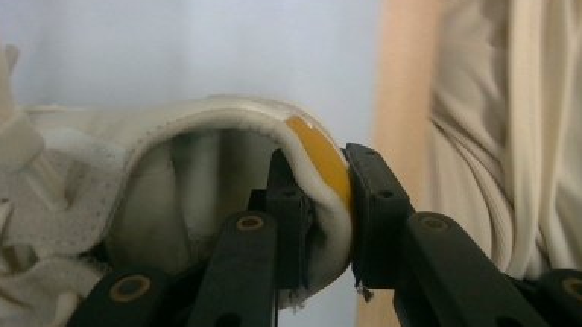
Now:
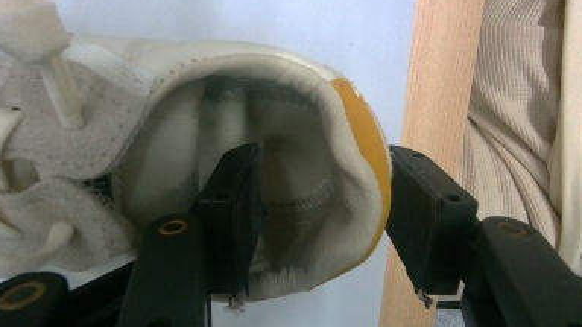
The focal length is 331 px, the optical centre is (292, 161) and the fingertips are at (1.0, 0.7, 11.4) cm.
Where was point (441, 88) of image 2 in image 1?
[403, 91]
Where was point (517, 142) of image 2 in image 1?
[474, 143]
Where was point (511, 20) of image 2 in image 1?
[465, 39]
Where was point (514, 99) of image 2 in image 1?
[470, 107]
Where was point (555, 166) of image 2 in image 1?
[507, 165]
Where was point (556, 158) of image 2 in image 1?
[508, 159]
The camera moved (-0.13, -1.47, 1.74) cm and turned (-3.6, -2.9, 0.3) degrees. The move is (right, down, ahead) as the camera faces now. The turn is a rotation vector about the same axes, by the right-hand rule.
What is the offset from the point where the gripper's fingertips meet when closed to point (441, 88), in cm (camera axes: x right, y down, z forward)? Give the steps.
Same point in image 1: (403, 91)
Lens distortion: small
With the camera's turn undone = (403, 91) rotated by (3.6, 2.9, -0.3) degrees = (423, 67)
Parallax in y = 67 - 88 = -21 px
Pixels from centre = 67 - 161 = -94 px
Depth = (focal length * move down - pixels from centre * move ahead) / parallax = (331 * (-1.47) - (-94) * 1.74) / (-21) = (-486.57 - (-163.56)) / (-21) = -323.01 / (-21) = 15.4 cm
Right of the camera = (x - centre x) * depth / focal length = (441 - 292) * 15.4 / 331 = 6.9 cm
Down from the camera = (y - centre y) * depth / focal length = (88 - 161) * 15.4 / 331 = -3.4 cm
From the fingertips = (right, down, depth) - fingertips = (6.9, -3.4, 15.4) - (1.0, 0.7, 11.4) = (5.9, -4.1, 4.0) cm
Between the fingers? no
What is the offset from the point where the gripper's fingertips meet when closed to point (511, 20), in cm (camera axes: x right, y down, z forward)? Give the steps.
Same point in image 1: (465, 39)
Lens distortion: small
With the camera's turn undone = (465, 39) rotated by (3.6, 2.9, -0.3) degrees = (491, 10)
Parallax in x = 491 - 511 = -20 px
Pixels from centre = 491 - 292 = 199 px
Depth = (focal length * move right - pixels from centre * move ahead) / parallax = (331 * (-0.13) - 199 * 1.74) / (-20) = (-43.03 - 346.26) / (-20) = -389.29 / (-20) = 19.5 cm
Right of the camera: about 13.1 cm
Down from the camera: about -8.4 cm
From the fingertips = (right, down, depth) - fingertips = (13.1, -8.4, 19.5) - (1.0, 0.7, 11.4) = (12.1, -9.1, 8.1) cm
Between the fingers? no
